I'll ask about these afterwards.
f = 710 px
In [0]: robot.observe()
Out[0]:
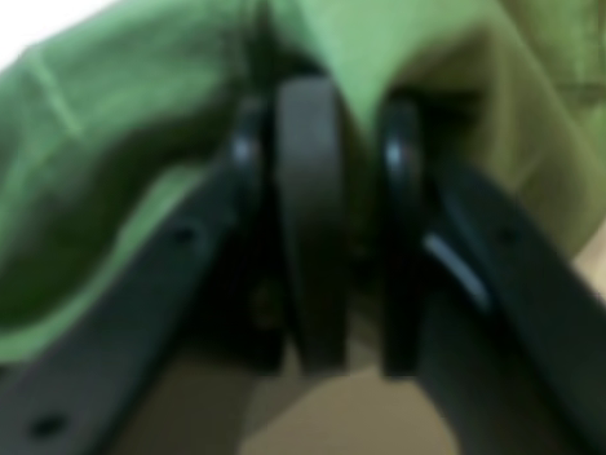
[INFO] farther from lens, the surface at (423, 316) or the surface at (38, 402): The surface at (423, 316)
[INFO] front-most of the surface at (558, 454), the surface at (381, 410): The surface at (558, 454)
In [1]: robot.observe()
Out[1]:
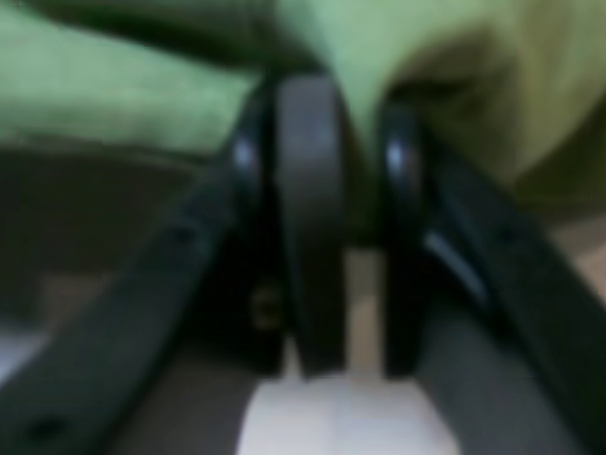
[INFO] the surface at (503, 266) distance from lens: 3 inches
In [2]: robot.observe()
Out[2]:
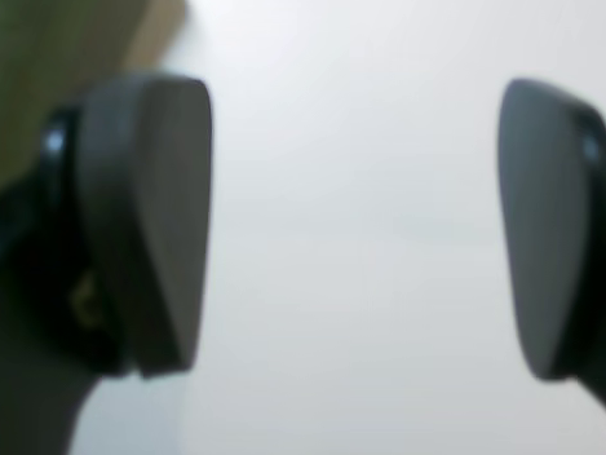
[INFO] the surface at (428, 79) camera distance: 9 inches
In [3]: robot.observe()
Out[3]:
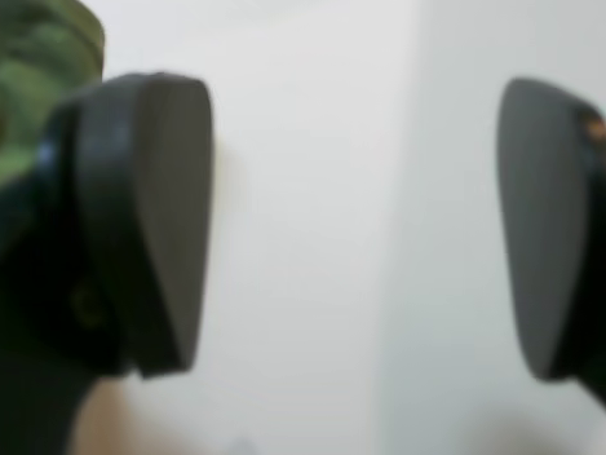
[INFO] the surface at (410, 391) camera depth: 8 inches
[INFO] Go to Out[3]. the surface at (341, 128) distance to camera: 9 inches
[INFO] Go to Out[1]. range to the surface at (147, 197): 7 inches
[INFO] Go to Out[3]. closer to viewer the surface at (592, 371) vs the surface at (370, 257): The surface at (592, 371)
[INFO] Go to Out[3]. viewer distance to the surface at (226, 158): 9 inches
